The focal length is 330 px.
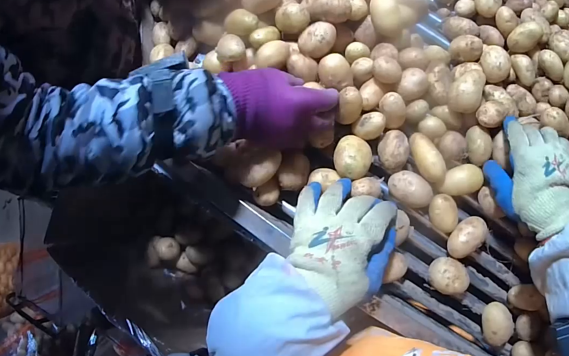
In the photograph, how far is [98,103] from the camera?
25.6cm

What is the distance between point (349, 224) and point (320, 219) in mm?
32

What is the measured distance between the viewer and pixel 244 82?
0.327 m

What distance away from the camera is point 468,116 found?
40.2cm

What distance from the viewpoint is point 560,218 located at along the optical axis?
0.258 m

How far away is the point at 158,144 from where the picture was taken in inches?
11.72

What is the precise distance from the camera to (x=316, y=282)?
0.306 m

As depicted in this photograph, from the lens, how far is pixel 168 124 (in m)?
0.294

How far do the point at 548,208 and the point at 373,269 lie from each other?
208 millimetres

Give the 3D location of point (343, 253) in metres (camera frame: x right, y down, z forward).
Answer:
(0.056, 0.073, 0.311)

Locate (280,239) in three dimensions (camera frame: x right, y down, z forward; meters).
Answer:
(-0.006, 0.073, 0.393)

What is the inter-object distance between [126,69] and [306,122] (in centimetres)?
29.1

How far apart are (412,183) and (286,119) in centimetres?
17.6

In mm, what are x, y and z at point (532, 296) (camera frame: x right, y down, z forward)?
(322, 160, 331)

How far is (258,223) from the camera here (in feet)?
1.314

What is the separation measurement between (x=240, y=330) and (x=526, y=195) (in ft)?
1.090

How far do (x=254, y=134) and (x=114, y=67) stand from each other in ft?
0.779

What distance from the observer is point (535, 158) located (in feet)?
0.953
